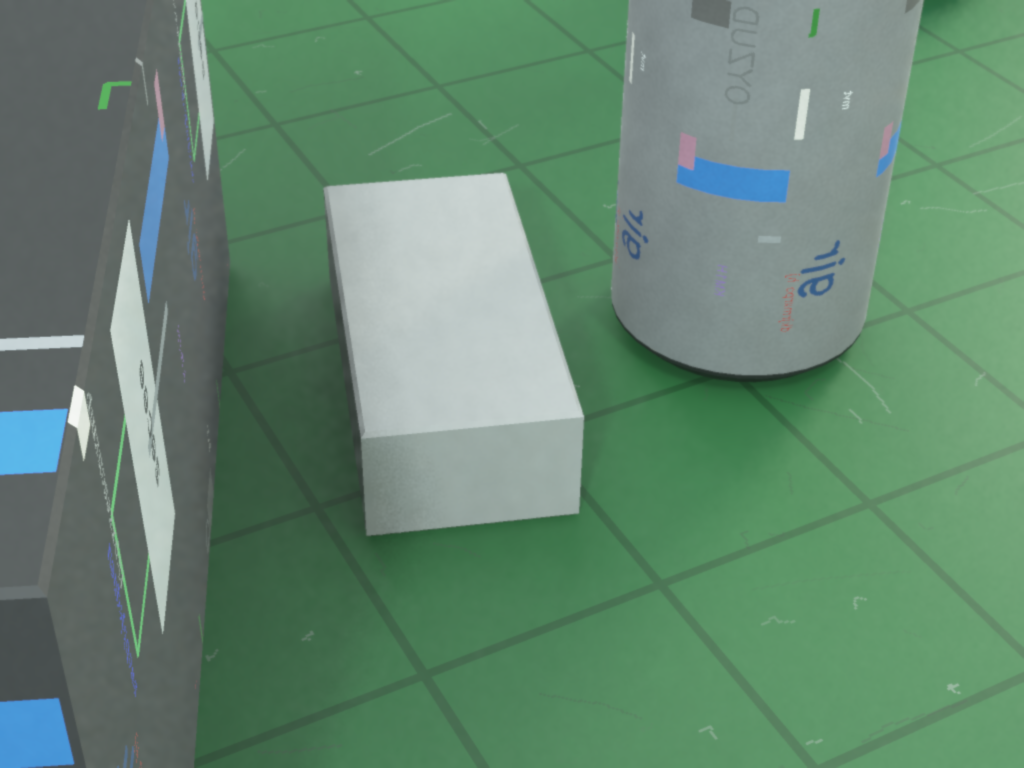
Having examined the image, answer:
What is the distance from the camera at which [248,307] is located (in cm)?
34.5

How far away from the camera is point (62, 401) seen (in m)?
0.168

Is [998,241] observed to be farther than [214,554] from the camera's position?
Yes

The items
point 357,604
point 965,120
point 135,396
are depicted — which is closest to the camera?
point 135,396

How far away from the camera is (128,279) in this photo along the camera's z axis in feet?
0.676

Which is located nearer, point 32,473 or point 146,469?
point 32,473

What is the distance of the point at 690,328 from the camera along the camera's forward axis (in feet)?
1.042

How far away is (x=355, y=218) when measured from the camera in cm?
32.8

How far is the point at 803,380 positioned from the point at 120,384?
169mm

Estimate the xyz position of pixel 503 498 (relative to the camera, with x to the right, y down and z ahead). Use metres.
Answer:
(-0.002, 0.020, 0.289)

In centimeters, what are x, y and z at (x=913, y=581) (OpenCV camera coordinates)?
(7.0, 3.4, 28.3)

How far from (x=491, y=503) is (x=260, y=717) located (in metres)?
0.058

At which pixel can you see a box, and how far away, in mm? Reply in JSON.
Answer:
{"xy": [449, 357], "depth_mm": 292}

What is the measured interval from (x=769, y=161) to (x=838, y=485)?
2.42 inches

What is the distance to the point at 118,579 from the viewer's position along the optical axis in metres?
0.187

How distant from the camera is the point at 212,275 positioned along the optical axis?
0.316 meters

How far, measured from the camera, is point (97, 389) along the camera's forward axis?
0.588 feet

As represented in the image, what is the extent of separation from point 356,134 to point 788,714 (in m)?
0.202
